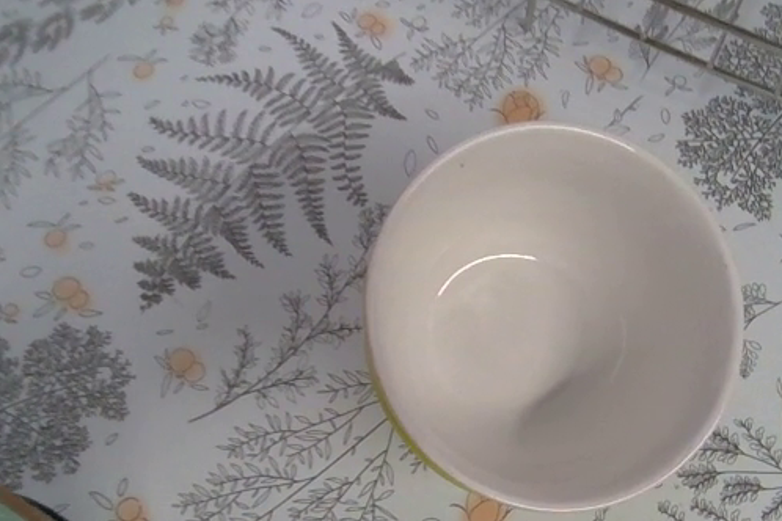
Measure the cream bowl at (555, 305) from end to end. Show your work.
Physical size ≈ 11.2 cm
Edge pixels: (553, 124), (553, 509)
Size in the image = 509 - 124 = 385 px
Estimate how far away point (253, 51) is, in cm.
31.3
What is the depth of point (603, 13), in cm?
31.7
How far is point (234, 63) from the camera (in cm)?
31.1
